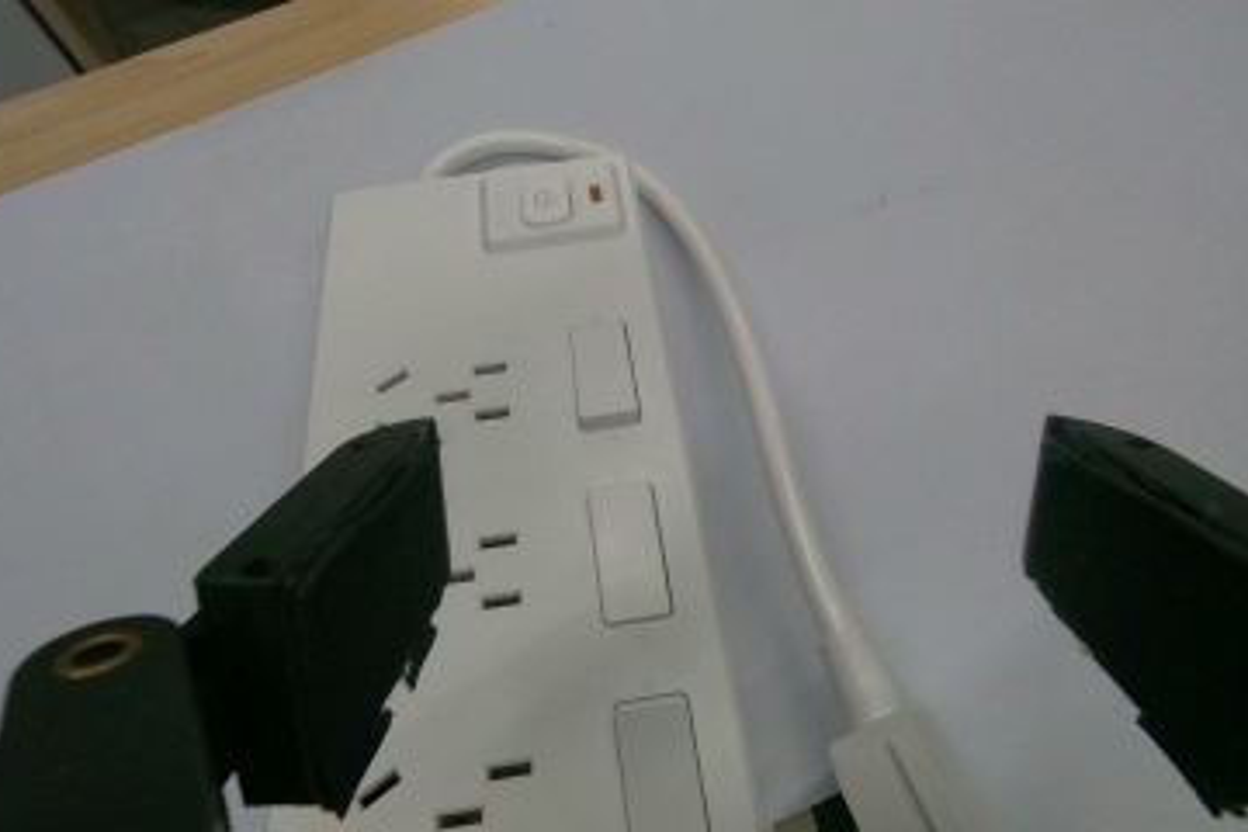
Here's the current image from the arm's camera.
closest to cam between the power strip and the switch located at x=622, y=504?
the power strip
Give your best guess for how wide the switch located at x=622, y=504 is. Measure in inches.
0.5 inches
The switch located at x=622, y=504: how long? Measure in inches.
1.1 inches
